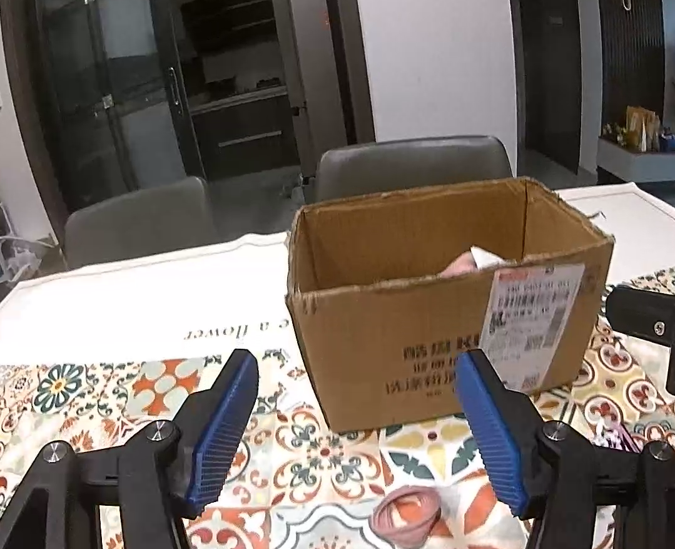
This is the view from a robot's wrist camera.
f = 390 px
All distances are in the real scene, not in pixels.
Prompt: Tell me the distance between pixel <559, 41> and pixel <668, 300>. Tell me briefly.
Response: 10.5 ft

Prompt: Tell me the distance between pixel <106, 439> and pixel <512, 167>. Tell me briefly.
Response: 5.2 ft

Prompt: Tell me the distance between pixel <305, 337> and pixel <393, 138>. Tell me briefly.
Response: 4.2 ft

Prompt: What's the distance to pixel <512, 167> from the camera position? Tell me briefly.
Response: Its depth is about 4.7 ft.

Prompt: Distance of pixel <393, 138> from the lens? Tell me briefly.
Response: It's about 4.5 ft away.

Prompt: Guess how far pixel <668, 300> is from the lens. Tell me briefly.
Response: It's roughly 0.3 ft from the lens.

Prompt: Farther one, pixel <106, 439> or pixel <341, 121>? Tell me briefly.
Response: Pixel <341, 121>.

